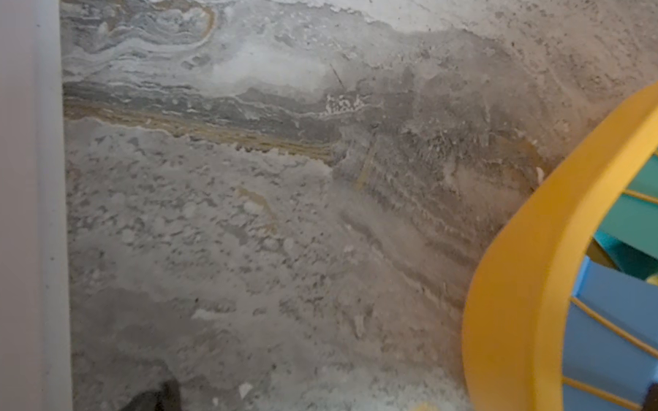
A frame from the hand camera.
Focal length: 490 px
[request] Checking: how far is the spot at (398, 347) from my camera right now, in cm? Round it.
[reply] About 15 cm from the camera.
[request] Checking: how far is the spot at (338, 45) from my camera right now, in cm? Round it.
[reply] About 15 cm from the camera.
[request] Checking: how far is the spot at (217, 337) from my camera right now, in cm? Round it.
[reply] About 14 cm from the camera.
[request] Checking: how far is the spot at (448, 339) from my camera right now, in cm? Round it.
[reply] About 15 cm from the camera.
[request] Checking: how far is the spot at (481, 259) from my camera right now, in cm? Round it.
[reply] About 15 cm from the camera.
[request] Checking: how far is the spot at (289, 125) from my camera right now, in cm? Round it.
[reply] About 15 cm from the camera.
